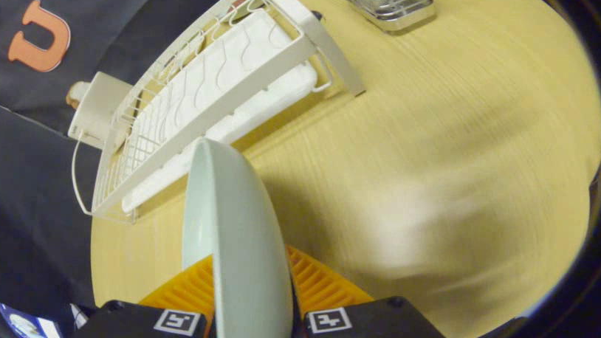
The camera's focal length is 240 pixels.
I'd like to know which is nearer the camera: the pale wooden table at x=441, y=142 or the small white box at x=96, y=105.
The pale wooden table is closer to the camera.
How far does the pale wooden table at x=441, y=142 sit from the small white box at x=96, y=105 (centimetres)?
It's about 64.0 cm.
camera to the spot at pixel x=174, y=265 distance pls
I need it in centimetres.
Estimated at 24.6 cm.
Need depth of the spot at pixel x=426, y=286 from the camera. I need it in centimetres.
Estimated at 12.2 cm.
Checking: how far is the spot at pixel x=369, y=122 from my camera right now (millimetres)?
Approximately 183 mm.
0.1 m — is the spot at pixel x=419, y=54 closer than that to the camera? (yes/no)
no
